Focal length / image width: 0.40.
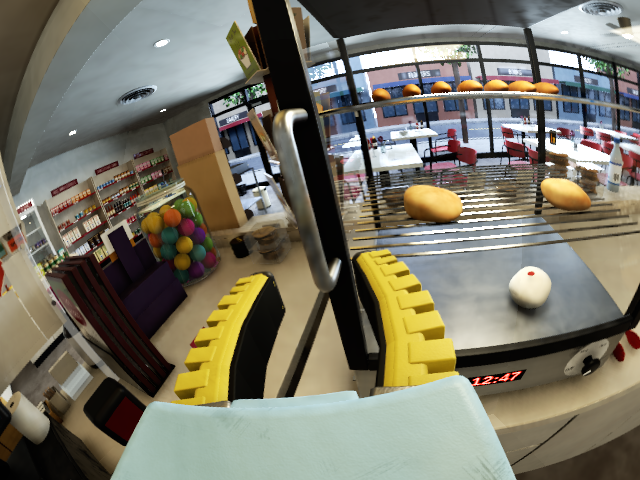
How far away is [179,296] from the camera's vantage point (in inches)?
28.17

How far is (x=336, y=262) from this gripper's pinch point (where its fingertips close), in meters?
0.071

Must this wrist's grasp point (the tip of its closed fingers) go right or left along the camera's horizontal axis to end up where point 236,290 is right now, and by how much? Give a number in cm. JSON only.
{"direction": "left", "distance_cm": 4.0}

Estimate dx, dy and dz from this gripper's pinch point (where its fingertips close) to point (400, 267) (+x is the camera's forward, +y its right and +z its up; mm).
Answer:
(-30, 37, 15)

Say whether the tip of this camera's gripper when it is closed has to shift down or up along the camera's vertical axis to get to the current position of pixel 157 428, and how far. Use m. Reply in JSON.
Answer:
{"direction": "down", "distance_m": 0.017}

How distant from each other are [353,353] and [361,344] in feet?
0.068

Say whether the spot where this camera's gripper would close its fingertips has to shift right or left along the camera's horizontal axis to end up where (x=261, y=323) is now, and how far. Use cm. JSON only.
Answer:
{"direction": "left", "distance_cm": 2.5}

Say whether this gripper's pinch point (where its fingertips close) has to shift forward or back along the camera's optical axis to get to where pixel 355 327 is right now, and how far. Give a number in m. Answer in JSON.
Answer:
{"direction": "forward", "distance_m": 0.110}

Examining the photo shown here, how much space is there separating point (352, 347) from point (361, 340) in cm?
1.7

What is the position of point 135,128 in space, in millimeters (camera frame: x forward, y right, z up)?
(4949, -4708, 2845)

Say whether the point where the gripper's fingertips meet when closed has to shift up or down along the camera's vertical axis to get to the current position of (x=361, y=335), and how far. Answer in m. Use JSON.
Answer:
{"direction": "down", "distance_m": 0.073}

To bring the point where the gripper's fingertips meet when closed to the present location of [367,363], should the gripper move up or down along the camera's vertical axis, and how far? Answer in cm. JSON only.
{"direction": "down", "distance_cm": 11.9}

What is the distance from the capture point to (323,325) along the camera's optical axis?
0.528 meters

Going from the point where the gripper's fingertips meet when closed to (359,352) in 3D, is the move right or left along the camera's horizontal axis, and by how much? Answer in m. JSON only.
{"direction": "right", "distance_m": 0.046}

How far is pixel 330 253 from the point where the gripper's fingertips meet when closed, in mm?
76

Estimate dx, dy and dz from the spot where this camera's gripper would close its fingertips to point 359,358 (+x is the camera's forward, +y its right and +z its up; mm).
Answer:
(135, 47, -110)

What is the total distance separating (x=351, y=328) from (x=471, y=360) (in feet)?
0.488

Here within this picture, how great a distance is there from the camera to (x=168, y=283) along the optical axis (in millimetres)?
684

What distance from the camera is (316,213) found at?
196 mm

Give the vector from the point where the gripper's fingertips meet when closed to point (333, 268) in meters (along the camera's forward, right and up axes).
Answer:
(0.061, 0.012, 0.004)
